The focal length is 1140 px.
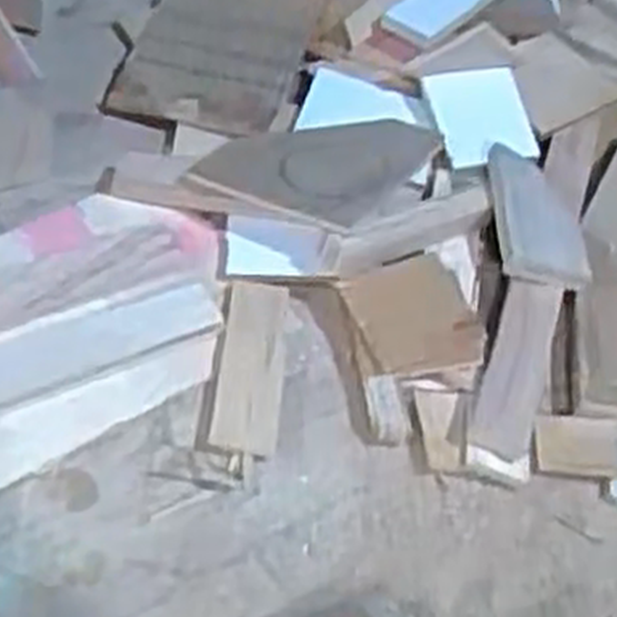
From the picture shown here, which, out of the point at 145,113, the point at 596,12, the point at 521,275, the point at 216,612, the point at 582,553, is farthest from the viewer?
the point at 596,12

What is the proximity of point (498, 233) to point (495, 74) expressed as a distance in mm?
129

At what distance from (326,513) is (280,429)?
0.049m

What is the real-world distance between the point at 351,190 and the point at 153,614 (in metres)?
0.239

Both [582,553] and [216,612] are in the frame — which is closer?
[216,612]

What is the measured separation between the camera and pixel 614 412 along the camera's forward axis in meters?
0.587

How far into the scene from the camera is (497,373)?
0.587 metres

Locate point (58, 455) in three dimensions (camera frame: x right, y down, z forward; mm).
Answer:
(-114, 67, 526)

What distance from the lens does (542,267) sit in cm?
62.3

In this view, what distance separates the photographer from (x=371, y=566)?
20.51 inches

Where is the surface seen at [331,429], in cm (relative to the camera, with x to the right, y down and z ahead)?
(1.1, 5.9, 56.9)

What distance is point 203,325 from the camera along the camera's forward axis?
23.09 inches

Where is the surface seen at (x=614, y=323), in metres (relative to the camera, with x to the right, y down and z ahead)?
(0.165, 0.008, 0.622)

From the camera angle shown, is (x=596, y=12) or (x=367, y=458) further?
(x=596, y=12)

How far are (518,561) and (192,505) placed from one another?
0.151 meters

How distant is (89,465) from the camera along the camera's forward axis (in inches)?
20.77

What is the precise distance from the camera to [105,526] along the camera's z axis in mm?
512

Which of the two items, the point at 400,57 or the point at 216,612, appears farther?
the point at 400,57

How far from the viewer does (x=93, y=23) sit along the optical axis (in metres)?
0.729

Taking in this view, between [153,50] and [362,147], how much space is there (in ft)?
0.513

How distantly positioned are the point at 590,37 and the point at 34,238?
0.435m

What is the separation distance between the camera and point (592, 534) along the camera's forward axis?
1.823 feet

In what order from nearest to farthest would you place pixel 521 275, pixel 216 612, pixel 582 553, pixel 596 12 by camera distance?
pixel 216 612, pixel 582 553, pixel 521 275, pixel 596 12
